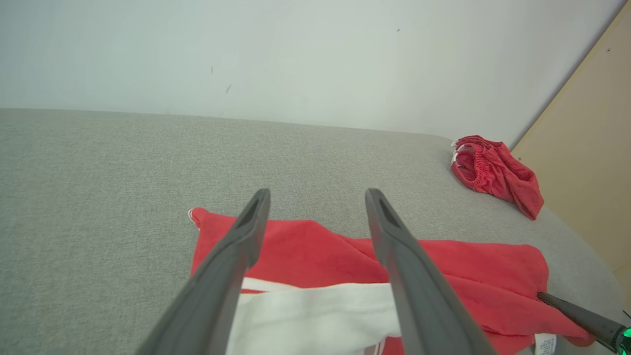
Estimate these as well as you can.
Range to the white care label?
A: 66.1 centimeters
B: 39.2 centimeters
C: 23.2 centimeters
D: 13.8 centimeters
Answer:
C
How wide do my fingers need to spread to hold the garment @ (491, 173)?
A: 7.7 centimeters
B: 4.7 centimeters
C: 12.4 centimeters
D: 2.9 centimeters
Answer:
A
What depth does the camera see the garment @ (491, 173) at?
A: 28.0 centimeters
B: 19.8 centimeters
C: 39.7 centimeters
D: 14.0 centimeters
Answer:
C
